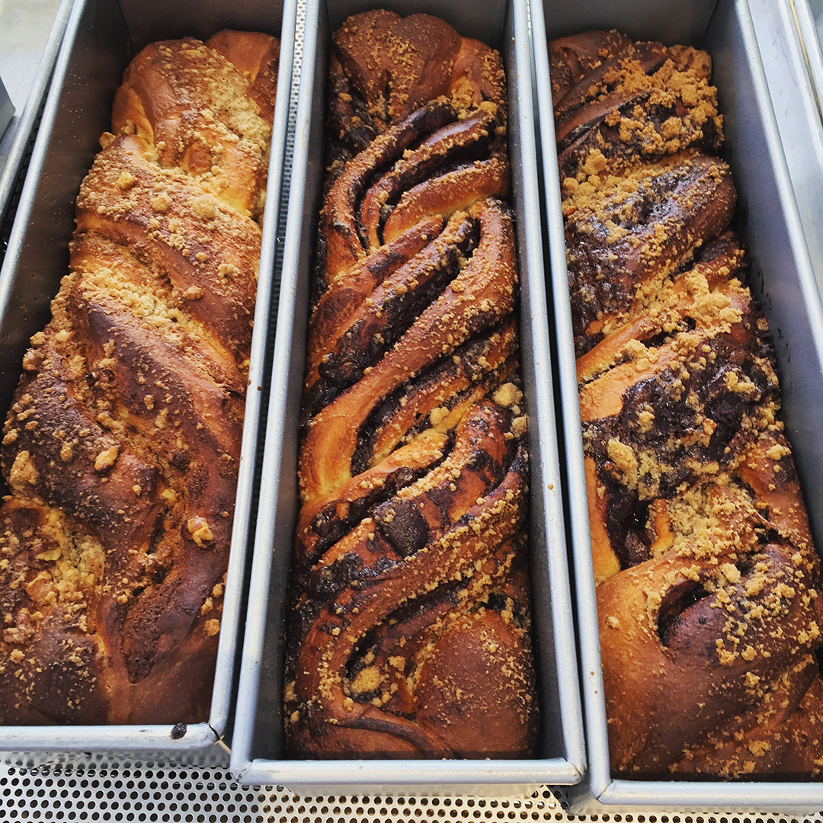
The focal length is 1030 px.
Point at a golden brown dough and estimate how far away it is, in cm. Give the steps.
Position in the image: (412, 414)
Opposite edges: (412, 754), (418, 17)
Size in the image = √((418 - 412)² + (754 - 17)²) = 737 px
True size ≈ 29.0 cm
Depth = focal length · true size / size in the image = 1030 · 29.0 / 737 = 40.5 cm
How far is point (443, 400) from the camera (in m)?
0.409
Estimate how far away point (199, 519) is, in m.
0.383
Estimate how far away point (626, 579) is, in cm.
38.2
